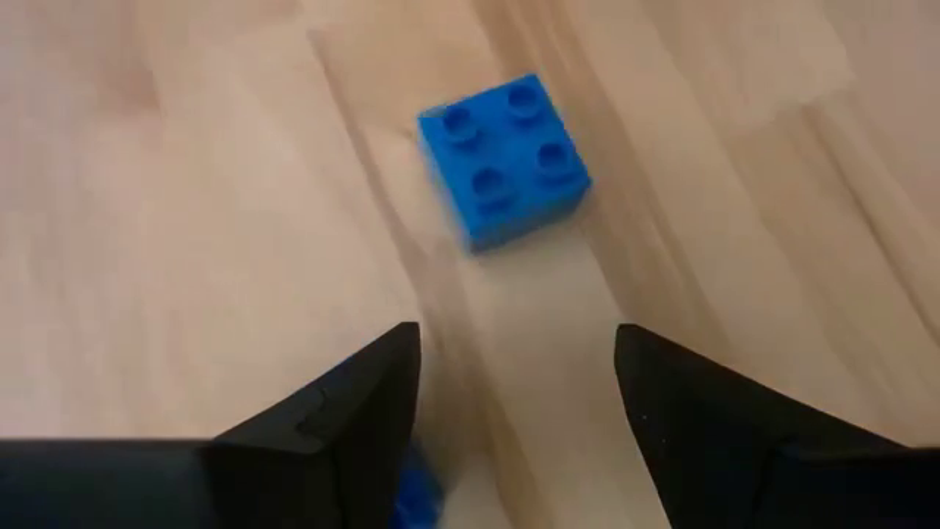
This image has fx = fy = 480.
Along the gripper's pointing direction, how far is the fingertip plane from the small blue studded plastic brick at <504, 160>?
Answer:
2.0cm in the pointing direction.
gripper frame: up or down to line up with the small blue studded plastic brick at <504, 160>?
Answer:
The gripper should go up.
